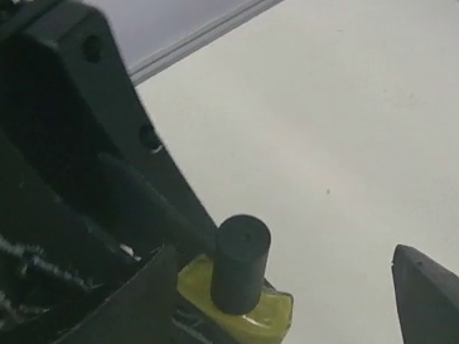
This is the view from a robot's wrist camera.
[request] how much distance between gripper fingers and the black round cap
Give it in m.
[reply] 0.021 meters
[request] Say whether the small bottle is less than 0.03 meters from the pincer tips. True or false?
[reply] True
